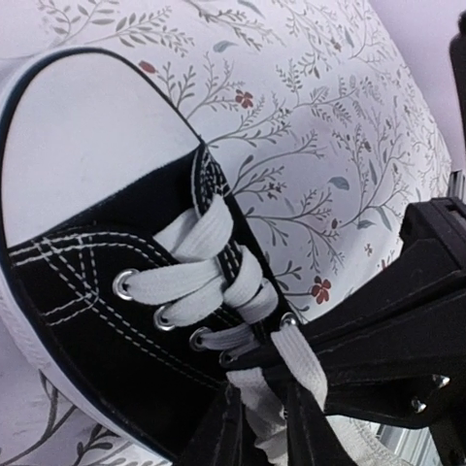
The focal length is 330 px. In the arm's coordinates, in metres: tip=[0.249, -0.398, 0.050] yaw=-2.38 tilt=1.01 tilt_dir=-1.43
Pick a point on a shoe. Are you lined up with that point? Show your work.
Shoe: pixel (121, 257)
Going straight down, the gripper lands at: (188, 378)
Error right in the picture ≈ -0.045 m
Error up in the picture ≈ 0.039 m
Picture right, in the arm's axes = (cos(yaw), sin(yaw)) = (cos(-2.38), sin(-2.38)) = (-0.724, -0.690)
Picture up, in the arm's axes = (-sin(yaw), cos(yaw)) = (0.690, -0.724)
Move = error right × picture right + error up × picture up = -0.045 × (-0.724, -0.690) + 0.039 × (0.690, -0.724) = (0.059, 0.003) m
New position = tip + move = (0.249, -0.398) + (0.059, 0.003) = (0.308, -0.395) m
Length of the move = √(0.059² + 0.003²) = 0.059 m
Lined up (within 0.02 m)? 0.059 ≥ 0.02, so no
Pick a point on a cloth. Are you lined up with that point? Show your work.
Cloth: pixel (298, 89)
Going straight down, the gripper lands at: (188, 378)
Error right in the picture ≈ 0.073 m
Error up in the picture ≈ 0.188 m
Picture right, in the arm's axes = (cos(yaw), sin(yaw)) = (cos(-2.38), sin(-2.38)) = (-0.724, -0.690)
Picture up, in the arm's axes = (-sin(yaw), cos(yaw)) = (0.690, -0.724)
Move = error right × picture right + error up × picture up = 0.073 × (-0.724, -0.690) + 0.188 × (0.690, -0.724) = (0.077, -0.186) m
New position = tip + move = (0.249, -0.398) + (0.077, -0.186) = (0.326, -0.584) m
Length of the move = √(0.077² + (-0.186)²) = 0.201 m
Lined up (within 0.02 m)? 0.201 ≥ 0.02, so no
